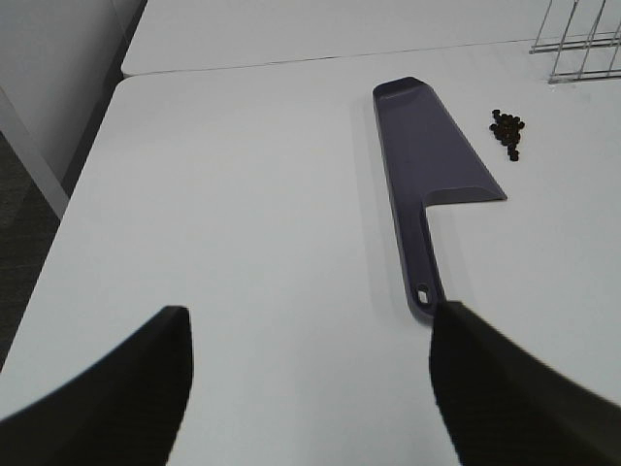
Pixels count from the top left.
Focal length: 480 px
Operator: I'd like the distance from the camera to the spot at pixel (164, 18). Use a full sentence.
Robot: Relative to the camera, the spot at pixel (164, 18) sits at a depth of 76.5 cm.
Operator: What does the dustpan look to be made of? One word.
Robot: Plastic
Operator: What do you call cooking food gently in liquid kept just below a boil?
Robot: Simmering
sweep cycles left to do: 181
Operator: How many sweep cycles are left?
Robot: There are 181 sweep cycles left.
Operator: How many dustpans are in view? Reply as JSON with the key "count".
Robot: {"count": 1}
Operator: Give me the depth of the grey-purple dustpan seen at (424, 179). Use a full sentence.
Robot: The z-distance from the camera to the grey-purple dustpan seen at (424, 179) is 49.7 cm.
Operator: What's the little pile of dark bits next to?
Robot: The dark bits are next to the dustpan.
